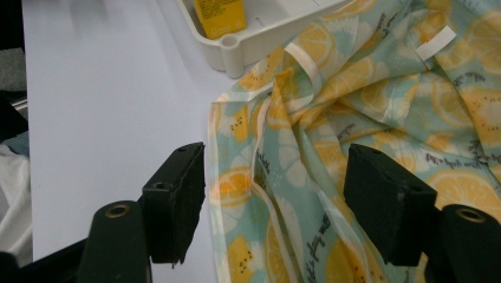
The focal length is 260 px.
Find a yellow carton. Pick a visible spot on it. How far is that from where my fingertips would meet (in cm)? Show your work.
Where the fingertips would meet: pixel (270, 161), depth ~ 11.2 cm
Yellow carton: pixel (220, 13), depth ~ 23.2 cm
Forward = object depth - fingertip depth = 23.2 - 11.2 = 12.0 cm
Right of the fingertips ~ -3.5 cm
Down from the fingertips ~ -12.5 cm
Straight-line distance = sqrt(forward**2 + right**2 + down**2) = sqrt(12.0**2 + (-3.5)**2 + (-12.5)**2) = 17.7 cm
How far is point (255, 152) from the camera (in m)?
0.163
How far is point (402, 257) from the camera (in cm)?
7.2
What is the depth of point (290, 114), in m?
0.163
